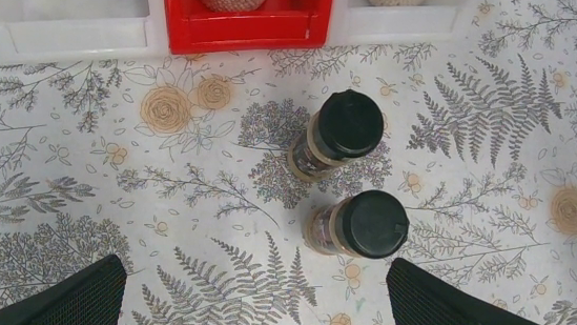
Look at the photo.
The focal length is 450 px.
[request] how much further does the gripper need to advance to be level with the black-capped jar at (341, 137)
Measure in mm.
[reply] About 122 mm along the axis.
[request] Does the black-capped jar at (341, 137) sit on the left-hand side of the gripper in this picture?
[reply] no
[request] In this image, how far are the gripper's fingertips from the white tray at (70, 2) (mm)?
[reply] Around 313 mm, I'd say.
